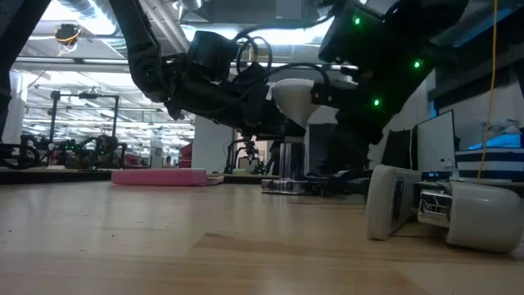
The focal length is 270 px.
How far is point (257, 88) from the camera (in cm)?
34.7
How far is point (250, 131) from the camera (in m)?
0.462
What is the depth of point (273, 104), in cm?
40.0
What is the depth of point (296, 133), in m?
0.414
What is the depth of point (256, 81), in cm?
34.8
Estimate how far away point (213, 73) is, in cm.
43.3
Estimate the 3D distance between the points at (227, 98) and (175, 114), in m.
0.088
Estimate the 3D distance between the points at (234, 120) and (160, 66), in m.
0.133
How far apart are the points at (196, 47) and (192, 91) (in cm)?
7.9
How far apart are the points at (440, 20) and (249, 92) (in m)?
0.238
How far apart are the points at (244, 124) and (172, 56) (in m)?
0.159
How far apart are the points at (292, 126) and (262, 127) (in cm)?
5.1
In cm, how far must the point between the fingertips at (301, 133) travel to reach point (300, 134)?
2.2
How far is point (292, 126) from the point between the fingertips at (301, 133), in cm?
3.2
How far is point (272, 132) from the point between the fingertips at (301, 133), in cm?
6.2
